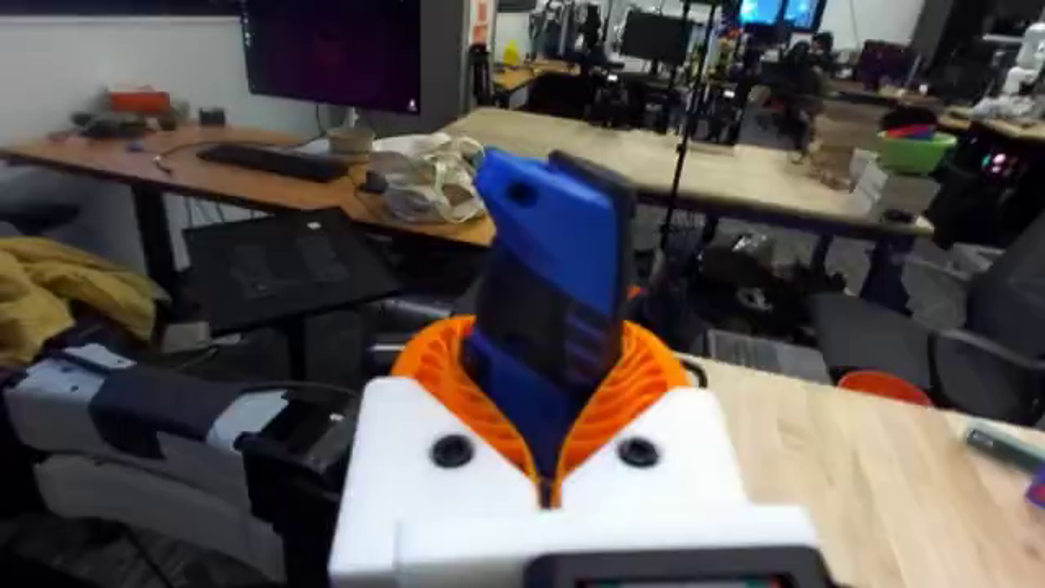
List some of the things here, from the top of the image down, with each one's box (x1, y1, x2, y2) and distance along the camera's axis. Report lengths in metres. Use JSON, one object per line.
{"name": "black computer monitor", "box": [240, 0, 423, 114], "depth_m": 1.732}
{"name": "black computer monitor", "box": [620, 10, 694, 65], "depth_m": 4.496}
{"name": "black computer monitor", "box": [856, 41, 918, 88], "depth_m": 5.099}
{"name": "black office chair", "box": [524, 72, 594, 119], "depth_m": 3.797}
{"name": "green bowl", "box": [878, 132, 957, 175], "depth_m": 2.135}
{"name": "white plastic bag", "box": [371, 132, 485, 224], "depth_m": 1.426}
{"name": "black keyboard", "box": [198, 144, 348, 183], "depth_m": 1.665}
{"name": "cardboard box", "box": [852, 157, 940, 217], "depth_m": 2.170}
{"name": "black office chair", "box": [0, 172, 80, 237], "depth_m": 1.648}
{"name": "black office chair", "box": [810, 214, 1045, 425], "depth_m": 1.561}
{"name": "yellow jacket", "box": [0, 237, 165, 366], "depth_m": 1.308}
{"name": "green marker", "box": [965, 423, 1045, 475], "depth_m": 0.789}

